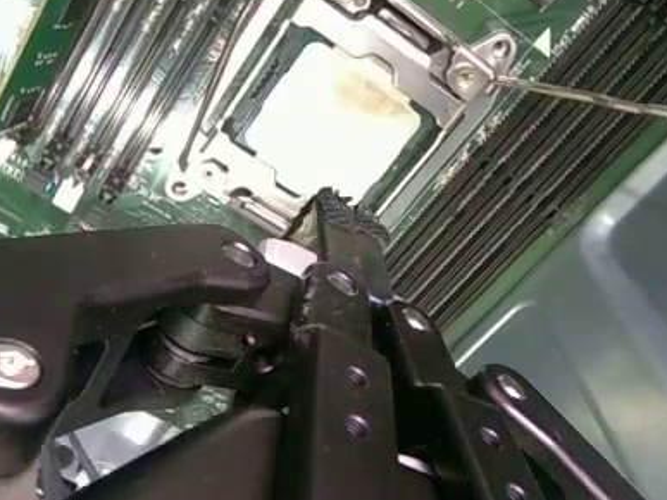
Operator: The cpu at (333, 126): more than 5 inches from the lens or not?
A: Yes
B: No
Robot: A: Yes
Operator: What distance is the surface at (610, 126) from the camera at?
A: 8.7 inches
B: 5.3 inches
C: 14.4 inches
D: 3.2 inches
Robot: A: 8.7 inches
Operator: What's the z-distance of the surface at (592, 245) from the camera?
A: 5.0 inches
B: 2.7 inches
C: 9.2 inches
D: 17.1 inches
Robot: C: 9.2 inches
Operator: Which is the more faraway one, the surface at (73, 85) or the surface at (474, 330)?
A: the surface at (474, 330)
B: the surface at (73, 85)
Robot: A: the surface at (474, 330)
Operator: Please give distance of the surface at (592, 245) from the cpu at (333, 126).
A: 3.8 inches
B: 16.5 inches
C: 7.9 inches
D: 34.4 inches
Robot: A: 3.8 inches
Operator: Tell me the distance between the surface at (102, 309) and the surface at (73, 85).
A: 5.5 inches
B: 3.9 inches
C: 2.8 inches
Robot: A: 5.5 inches
